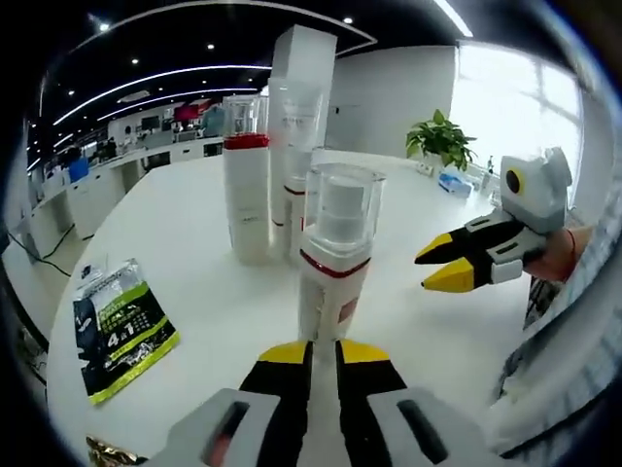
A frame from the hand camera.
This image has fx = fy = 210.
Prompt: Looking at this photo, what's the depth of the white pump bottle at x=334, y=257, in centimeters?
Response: 8.7 cm, roughly.

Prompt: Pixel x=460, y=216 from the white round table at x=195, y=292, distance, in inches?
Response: Just about 21.3 in.

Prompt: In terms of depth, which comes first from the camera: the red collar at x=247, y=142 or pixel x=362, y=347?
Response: Pixel x=362, y=347 is closer.

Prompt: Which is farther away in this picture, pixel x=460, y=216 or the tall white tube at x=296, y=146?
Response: Pixel x=460, y=216 is deeper.

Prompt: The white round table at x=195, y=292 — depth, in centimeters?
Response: Roughly 15.9 cm from the viewpoint.

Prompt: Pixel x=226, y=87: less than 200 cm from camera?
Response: No.

